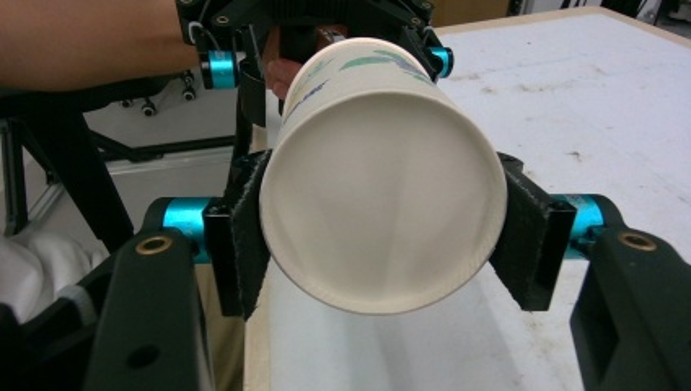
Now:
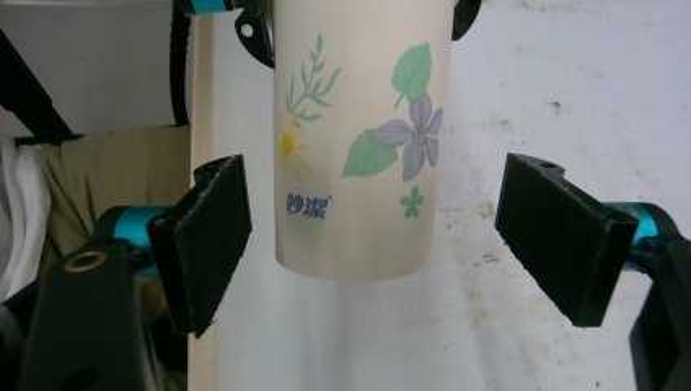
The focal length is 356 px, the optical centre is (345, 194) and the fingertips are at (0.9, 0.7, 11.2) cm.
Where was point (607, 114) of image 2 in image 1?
[629, 155]
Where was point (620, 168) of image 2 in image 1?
[660, 197]
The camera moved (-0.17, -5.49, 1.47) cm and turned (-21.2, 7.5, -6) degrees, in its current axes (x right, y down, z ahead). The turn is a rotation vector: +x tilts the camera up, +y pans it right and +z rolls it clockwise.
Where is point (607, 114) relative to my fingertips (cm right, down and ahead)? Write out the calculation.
In image 1: (629, 155)
Lens distortion: small
Without the rotation = (629, 155) rotated by (21.2, -7.5, 6) degrees = (591, 50)
Parallax in y = 50 - 114 = -64 px
Pixels from centre = 50 - 194 = -144 px
Depth = (focal length * move down - pixels from centre * move ahead) / parallax = (356 * (-5.49) - (-144) * 1.47) / (-64) = (-1954.44 - (-211.68)) / (-64) = -1742.76 / (-64) = 27.2 cm
Right of the camera ~ 20.3 cm
Down from the camera ~ -6.2 cm
From the fingertips = (right, down, depth) - fingertips = (20.3, -6.2, 27.2) - (0.9, 0.7, 11.2) = (19.4, -6.9, 16.0) cm
Between the fingers? no
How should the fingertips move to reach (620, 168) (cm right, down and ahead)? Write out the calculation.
In image 1: (660, 197)
Lens distortion: small
Without the rotation = (660, 197) rotated by (21.2, -7.5, 6) degrees = (602, 96)
Parallax in y = 96 - 168 = -72 px
Pixels from centre = 96 - 194 = -98 px
Depth = (focal length * move down - pixels from centre * move ahead) / parallax = (356 * (-5.49) - (-98) * 1.47) / (-72) = (-1954.44 - (-144.06)) / (-72) = -1810.38 / (-72) = 25.1 cm
Right of the camera ~ 19.6 cm
Down from the camera ~ -1.9 cm
From the fingertips = (right, down, depth) - fingertips = (19.6, -1.9, 25.1) - (0.9, 0.7, 11.2) = (18.7, -2.6, 13.9) cm
Between the fingers? no
